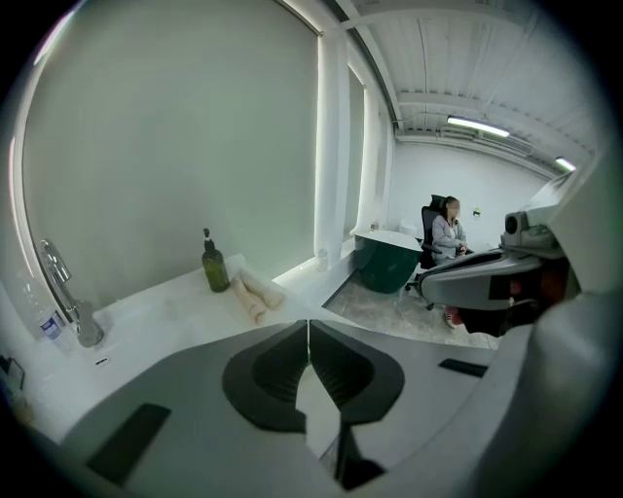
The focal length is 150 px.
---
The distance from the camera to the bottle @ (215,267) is 14.0 inches.
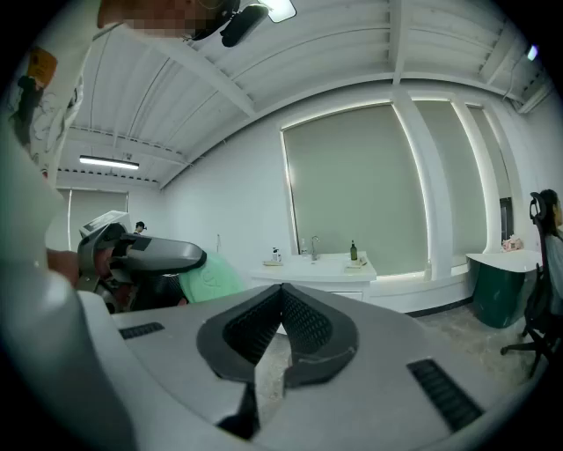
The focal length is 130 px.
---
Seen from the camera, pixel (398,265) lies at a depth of 45.4 inches.
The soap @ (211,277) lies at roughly 4.7 inches from the camera.
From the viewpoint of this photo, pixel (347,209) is 55.1 inches away.
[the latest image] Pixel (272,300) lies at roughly 3.6 inches from the camera.
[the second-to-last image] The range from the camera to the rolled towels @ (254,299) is 13.2 inches.
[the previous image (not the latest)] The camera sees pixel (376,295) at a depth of 59.7 inches.
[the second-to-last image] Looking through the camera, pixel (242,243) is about 28.8 inches away.
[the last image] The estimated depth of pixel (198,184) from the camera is 94.1 inches.
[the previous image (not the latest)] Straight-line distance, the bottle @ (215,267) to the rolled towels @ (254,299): 5.5 inches.
